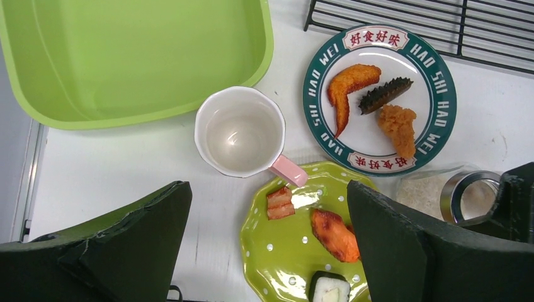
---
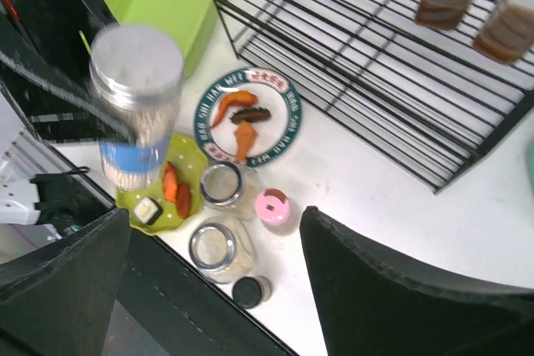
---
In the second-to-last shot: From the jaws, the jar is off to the right as seen in the photo.
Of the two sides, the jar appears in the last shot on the left.
